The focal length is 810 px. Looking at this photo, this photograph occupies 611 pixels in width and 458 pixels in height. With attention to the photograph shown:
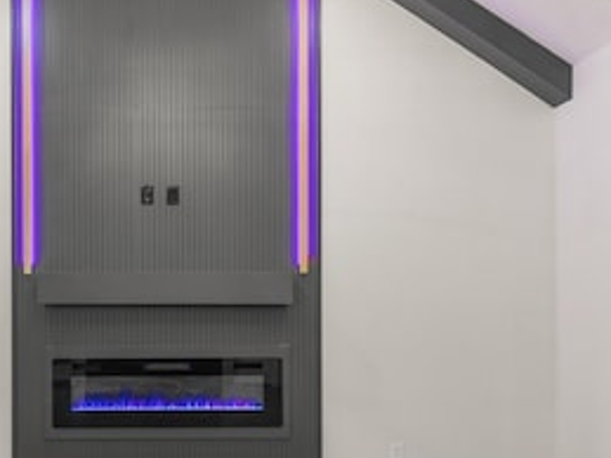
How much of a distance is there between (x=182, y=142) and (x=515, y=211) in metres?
2.21

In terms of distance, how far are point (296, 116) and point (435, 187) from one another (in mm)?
1019

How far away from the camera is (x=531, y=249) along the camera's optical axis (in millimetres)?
5609

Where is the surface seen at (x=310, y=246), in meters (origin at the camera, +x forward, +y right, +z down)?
(5.34, 0.01, 0.12)

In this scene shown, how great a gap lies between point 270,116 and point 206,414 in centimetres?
198

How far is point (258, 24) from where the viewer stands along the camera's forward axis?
546 cm

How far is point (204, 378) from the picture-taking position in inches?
203

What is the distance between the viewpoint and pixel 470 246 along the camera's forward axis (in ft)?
18.2

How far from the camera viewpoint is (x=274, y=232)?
5.31 m

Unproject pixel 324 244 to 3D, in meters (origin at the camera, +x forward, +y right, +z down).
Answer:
(5.39, 0.10, 0.11)

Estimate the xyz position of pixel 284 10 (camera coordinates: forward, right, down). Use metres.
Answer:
(5.51, -0.17, -1.42)

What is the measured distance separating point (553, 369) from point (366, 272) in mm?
1358

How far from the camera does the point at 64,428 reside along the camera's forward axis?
16.2ft

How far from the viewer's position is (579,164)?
17.7 feet

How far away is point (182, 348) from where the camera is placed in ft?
16.7

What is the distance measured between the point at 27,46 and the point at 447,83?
2.75 meters

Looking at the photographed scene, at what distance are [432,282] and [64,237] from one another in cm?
241

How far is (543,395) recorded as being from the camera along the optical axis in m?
5.52
